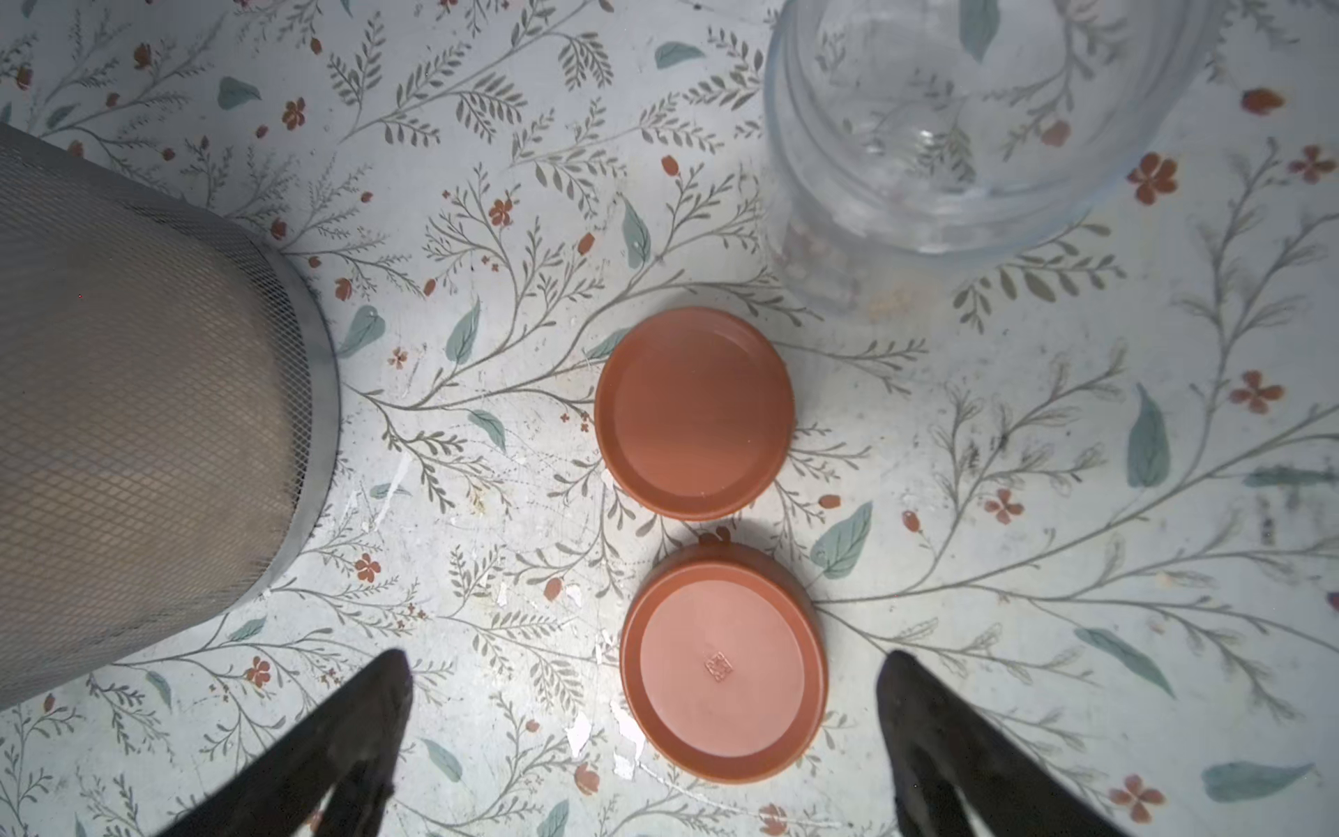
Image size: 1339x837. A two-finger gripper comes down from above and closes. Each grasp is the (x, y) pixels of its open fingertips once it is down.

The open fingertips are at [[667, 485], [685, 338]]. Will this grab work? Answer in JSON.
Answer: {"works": false, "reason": "too_narrow"}

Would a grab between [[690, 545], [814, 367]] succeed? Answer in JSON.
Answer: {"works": false, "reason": "blocked"}

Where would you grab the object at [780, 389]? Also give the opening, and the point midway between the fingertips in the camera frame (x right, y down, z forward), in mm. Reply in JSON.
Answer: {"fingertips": [[666, 521], [723, 307]], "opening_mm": 90, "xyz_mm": [20, 1, 203]}

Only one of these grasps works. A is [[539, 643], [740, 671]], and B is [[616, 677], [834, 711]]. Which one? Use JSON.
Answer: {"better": "B", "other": "finger_hits_object"}

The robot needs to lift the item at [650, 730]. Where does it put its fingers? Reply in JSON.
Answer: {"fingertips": [[620, 625], [833, 686]]}

